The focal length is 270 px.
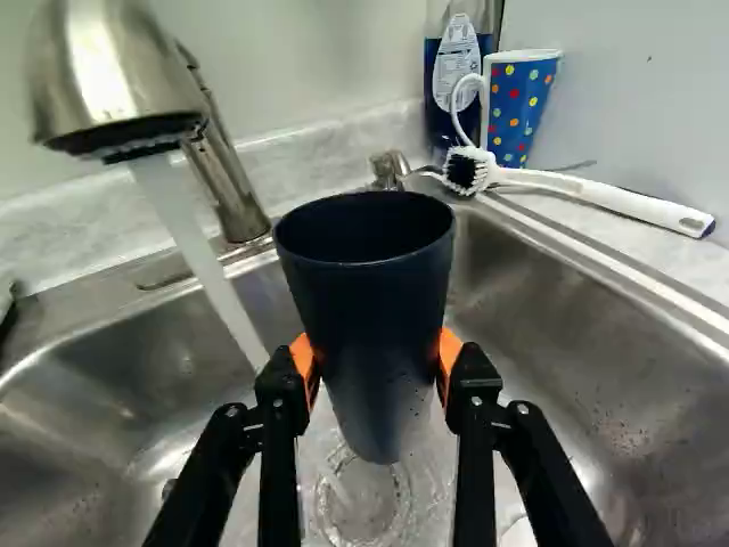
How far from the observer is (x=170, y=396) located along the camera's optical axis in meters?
0.33

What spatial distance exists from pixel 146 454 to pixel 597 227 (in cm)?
59.7

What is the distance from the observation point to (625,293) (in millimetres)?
234

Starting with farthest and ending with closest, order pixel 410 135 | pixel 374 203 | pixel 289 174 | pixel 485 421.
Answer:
pixel 410 135 > pixel 289 174 > pixel 374 203 > pixel 485 421

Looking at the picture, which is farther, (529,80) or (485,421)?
(529,80)

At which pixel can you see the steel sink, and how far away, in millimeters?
[625, 377], 251 millimeters

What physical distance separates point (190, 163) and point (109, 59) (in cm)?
19.4

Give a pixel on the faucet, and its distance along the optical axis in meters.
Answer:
(114, 79), 0.072 meters

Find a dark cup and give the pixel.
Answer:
(368, 285)

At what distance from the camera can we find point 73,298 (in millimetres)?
297

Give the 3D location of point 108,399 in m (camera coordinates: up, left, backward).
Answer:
(-0.122, 0.285, -0.288)

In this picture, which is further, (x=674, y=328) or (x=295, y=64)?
(x=295, y=64)

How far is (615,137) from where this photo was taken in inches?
12.12

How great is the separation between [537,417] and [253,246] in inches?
12.05

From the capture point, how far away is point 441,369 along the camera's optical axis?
151mm

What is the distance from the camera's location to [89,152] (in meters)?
0.08

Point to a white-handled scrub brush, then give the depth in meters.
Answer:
(616,199), 0.304 meters

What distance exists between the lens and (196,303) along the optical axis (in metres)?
0.30

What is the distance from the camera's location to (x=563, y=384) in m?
0.32

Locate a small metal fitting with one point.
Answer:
(391, 166)

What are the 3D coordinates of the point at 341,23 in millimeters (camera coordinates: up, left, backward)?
(331, 41, -337)

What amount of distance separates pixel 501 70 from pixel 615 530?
499mm
